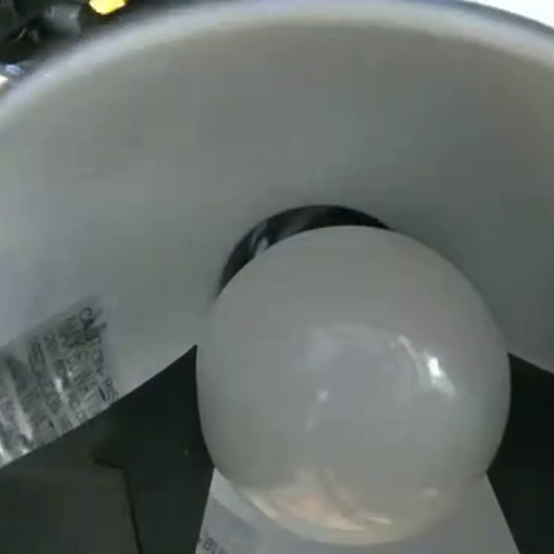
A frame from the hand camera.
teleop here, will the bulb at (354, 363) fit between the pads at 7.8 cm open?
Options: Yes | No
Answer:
Yes
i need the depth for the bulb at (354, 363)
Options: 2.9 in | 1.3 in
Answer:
2.9 in
